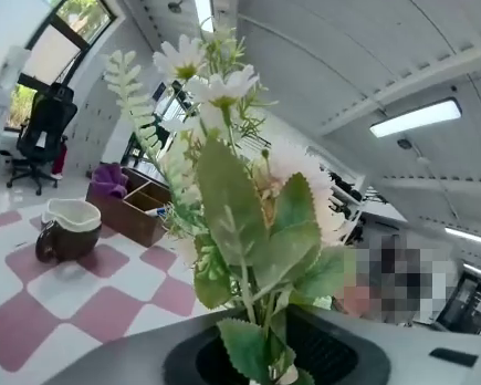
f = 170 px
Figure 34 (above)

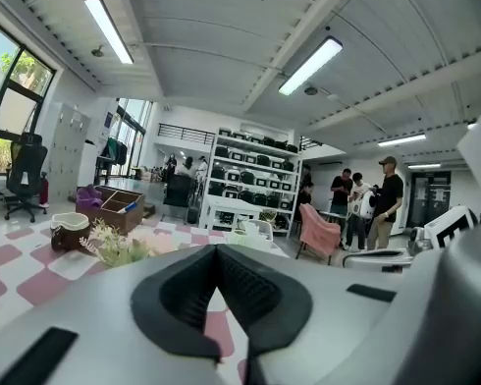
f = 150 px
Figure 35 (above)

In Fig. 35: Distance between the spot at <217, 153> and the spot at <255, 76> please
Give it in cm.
Around 156 centimeters, point to point.
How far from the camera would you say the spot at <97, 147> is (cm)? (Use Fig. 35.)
It's roughly 266 centimeters from the lens.
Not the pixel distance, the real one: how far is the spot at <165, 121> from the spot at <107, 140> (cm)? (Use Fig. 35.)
I'd say 190 centimeters.
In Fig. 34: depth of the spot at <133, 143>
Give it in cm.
That's 365 centimeters.
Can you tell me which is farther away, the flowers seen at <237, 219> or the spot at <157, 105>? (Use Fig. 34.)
The farther one is the spot at <157, 105>.
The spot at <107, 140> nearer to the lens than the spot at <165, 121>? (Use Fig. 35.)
Yes
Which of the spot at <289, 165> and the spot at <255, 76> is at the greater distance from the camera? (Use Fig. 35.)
Farther: the spot at <289, 165>
